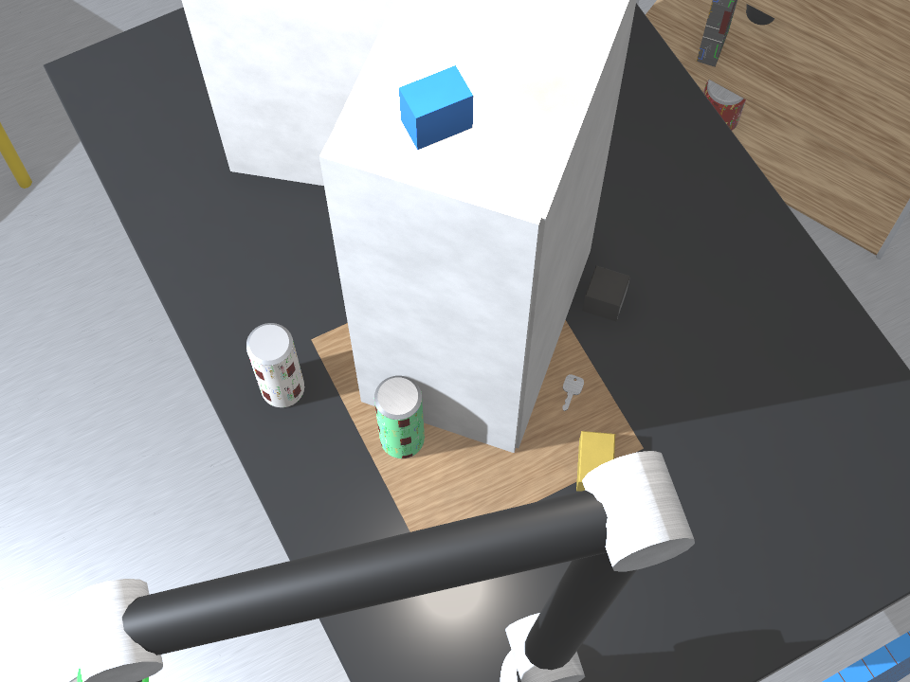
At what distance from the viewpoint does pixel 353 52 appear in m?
1.485

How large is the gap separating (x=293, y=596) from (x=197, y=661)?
1492 mm

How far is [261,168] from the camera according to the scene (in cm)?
174.7

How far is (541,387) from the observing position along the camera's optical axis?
1640 millimetres

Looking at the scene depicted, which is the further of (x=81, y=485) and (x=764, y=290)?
(x=81, y=485)

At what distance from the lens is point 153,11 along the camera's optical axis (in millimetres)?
3020

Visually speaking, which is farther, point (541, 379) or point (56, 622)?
point (56, 622)

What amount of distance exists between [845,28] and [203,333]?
1.335m

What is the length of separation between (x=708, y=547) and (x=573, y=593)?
0.486 meters

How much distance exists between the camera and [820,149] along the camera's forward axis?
2854 millimetres

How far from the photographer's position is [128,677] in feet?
3.472

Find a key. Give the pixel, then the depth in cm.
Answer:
(572, 388), 163.6 cm

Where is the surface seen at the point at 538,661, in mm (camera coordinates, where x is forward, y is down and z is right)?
(1304, 311, 81)

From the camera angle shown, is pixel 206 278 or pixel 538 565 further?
pixel 206 278

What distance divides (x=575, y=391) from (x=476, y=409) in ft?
0.546

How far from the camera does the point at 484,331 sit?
133.0 cm

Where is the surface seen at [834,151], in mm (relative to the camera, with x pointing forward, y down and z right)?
(2852, -403, 805)

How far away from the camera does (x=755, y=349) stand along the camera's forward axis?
5.450 ft
